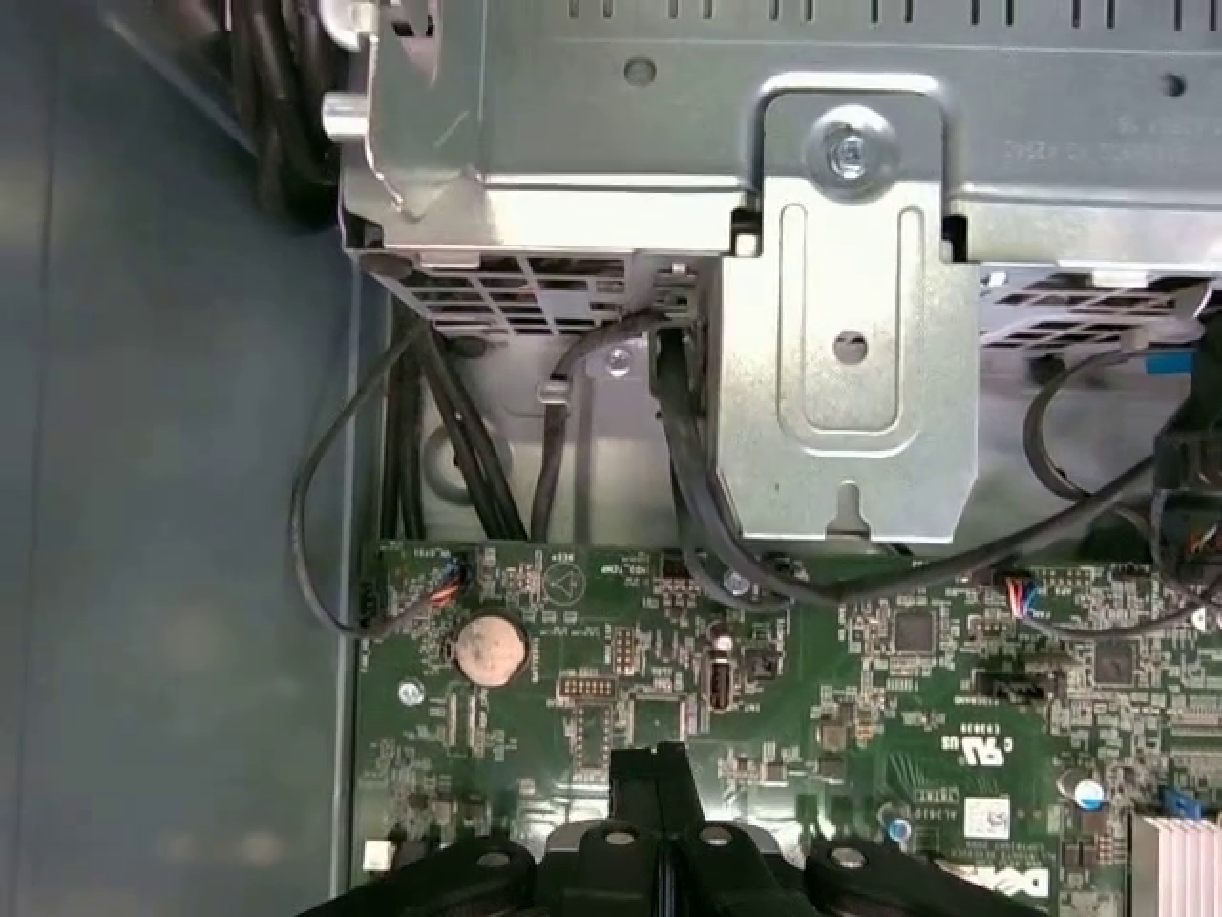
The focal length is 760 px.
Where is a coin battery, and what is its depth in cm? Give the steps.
Pixel: (491, 652)
Endpoints: (464, 675), (516, 623)
Apparent size = sqrt((516 - 464)**2 + (675 - 623)**2) = 74 px
Physical size ~ 2.1 cm
Depth = focal length * physical size / apparent size = 760 * 2.1 / 74 = 21.6 cm
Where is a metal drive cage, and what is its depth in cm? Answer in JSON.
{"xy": [841, 325], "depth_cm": 14.0}
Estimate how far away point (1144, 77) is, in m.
0.14
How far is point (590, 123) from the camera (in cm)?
14.2
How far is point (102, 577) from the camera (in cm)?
11.3
